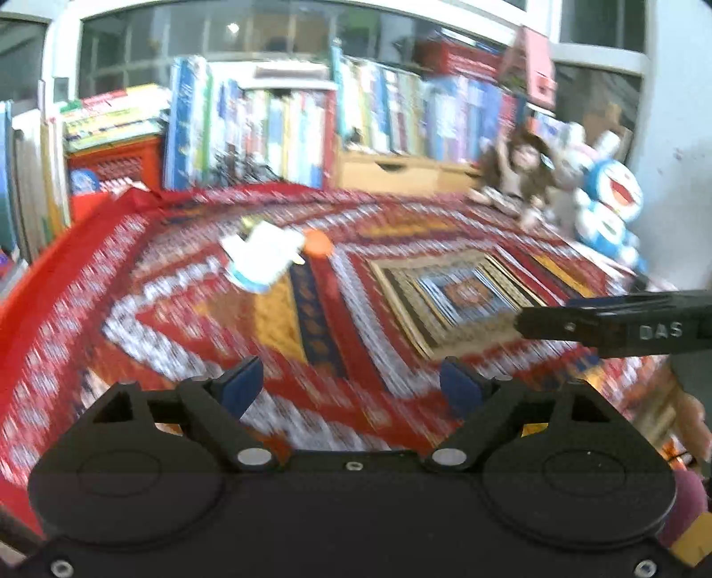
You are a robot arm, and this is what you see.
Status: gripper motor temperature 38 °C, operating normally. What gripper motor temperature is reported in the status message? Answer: 38 °C
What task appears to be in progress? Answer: Picking up or tidying small items
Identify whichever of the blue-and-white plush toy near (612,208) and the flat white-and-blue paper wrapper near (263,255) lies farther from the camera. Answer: The blue-and-white plush toy
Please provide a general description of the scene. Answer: A black gripper is positioned in front of a surface covered with a patterned, predominantly red cloth, on which a few small items lie. Rows of books stand along the back beneath large windows, and several toys are gathered on the right.
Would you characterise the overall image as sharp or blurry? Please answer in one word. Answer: Blurry
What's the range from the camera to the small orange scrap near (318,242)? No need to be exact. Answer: Roughly 45 centimeters
